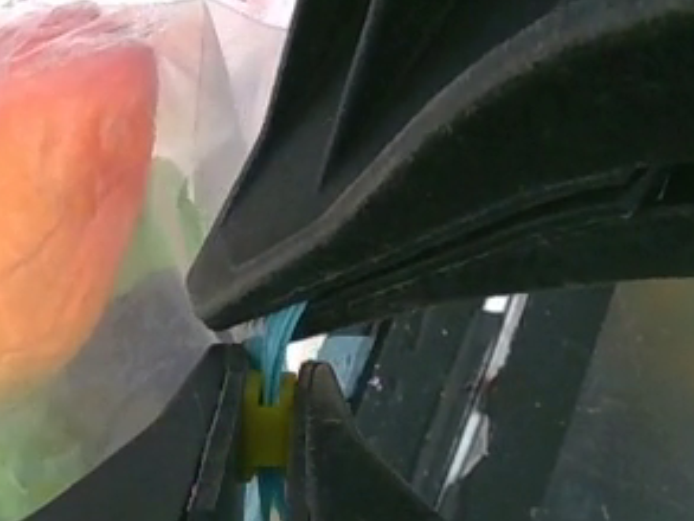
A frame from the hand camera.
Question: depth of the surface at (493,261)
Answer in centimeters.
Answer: About 10.9 centimeters.

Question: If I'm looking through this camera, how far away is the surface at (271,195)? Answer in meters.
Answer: Estimated at 0.131 meters.

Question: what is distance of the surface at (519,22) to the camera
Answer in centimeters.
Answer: Its depth is about 9.9 centimeters.

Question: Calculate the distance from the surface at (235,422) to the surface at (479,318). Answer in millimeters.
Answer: I get 385 millimeters.

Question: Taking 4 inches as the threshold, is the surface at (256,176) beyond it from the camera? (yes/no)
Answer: Yes.

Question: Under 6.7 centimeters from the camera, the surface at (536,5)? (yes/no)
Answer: No.

